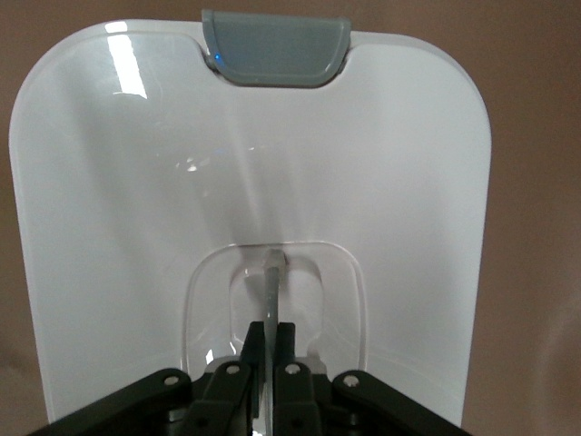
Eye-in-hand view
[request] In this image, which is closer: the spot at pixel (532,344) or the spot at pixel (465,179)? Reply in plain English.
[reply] I'd say the spot at pixel (465,179).
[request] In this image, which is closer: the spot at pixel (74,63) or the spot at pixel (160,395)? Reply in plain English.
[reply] I'd say the spot at pixel (160,395).
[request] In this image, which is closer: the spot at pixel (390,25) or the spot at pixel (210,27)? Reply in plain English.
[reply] I'd say the spot at pixel (210,27).
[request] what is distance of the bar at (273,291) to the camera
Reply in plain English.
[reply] Looks like 14.2 cm.
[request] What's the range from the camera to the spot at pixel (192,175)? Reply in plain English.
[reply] Around 15.4 cm.
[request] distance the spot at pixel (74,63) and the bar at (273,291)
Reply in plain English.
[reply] approx 12.0 cm
